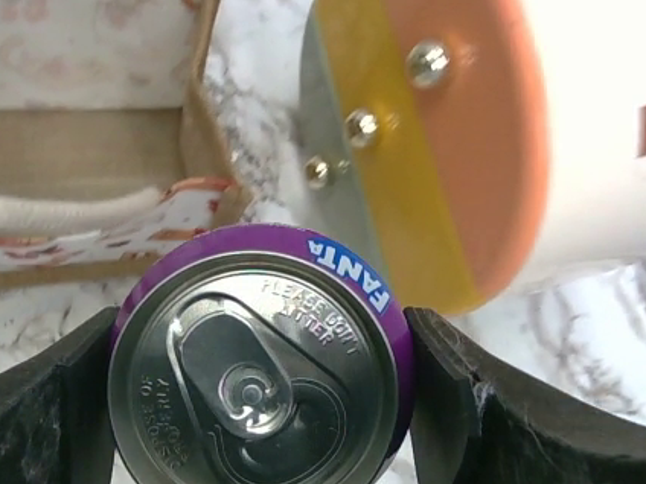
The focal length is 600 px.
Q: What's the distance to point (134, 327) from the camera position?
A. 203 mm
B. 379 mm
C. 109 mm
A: C
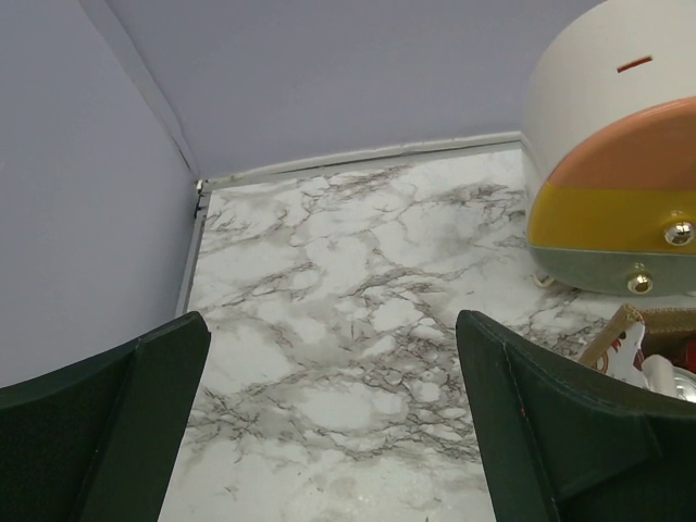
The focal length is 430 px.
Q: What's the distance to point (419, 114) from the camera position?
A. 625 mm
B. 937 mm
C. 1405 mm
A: A
